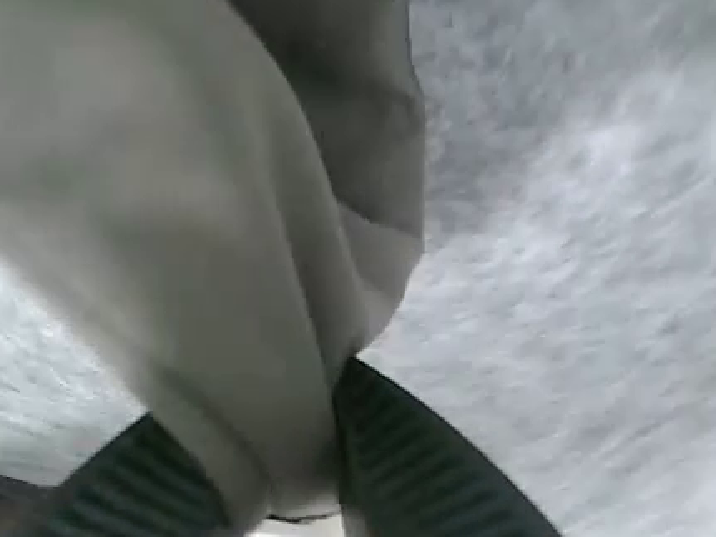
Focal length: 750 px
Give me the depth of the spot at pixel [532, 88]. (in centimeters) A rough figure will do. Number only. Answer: 16
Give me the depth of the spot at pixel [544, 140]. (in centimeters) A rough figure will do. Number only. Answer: 16
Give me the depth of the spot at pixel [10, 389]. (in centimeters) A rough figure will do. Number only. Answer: 24
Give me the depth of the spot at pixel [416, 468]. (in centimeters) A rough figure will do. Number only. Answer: 10
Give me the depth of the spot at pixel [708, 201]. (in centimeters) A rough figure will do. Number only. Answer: 17
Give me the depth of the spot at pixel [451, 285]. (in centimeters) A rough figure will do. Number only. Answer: 19
